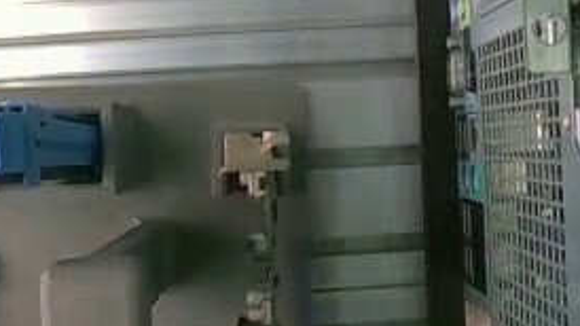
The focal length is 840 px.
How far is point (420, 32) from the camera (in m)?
0.36
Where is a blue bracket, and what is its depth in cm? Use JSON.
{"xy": [28, 142], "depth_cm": 22.5}
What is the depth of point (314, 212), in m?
0.38
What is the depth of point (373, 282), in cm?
38.1
